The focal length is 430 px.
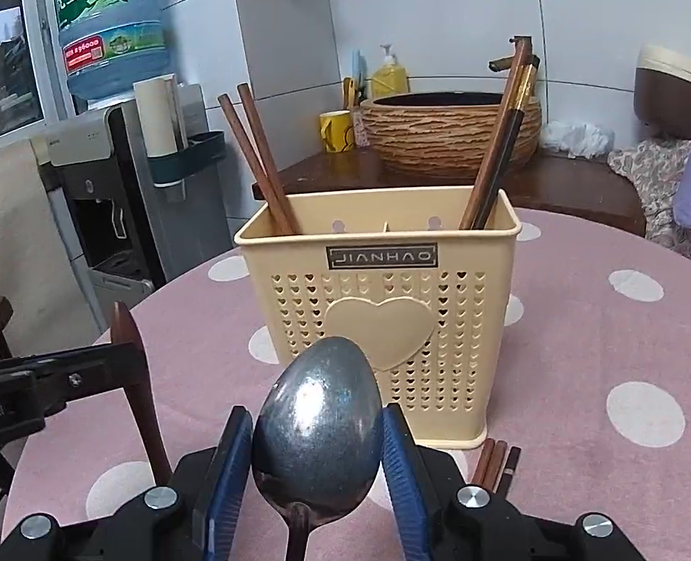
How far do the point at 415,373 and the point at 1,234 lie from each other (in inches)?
42.06

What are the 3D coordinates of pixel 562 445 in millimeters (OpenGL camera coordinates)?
(149, -109, -248)

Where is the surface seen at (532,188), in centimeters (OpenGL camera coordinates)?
(33.9, 17.0, -71.1)

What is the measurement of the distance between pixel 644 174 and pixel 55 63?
1469 millimetres

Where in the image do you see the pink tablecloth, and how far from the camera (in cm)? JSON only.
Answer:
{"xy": [629, 348], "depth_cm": 31.9}

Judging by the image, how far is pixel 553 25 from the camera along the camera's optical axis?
834mm

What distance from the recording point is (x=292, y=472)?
10.6 cm

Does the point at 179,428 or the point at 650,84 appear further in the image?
the point at 650,84

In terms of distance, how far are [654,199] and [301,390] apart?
30.75 inches

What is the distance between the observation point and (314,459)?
107 millimetres

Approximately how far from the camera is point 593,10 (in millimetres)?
760

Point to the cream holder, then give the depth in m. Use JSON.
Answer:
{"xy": [378, 333], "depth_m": 0.225}

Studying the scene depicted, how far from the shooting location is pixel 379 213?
0.261 metres

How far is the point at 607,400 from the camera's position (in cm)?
27.5

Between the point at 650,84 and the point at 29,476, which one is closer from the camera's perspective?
the point at 29,476

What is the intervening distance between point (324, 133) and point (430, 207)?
914 mm

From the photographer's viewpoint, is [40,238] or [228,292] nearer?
[228,292]

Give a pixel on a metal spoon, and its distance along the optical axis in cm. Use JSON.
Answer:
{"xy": [316, 422], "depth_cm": 11.1}

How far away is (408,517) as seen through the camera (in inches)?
3.23

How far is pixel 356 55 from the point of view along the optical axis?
1.102 m
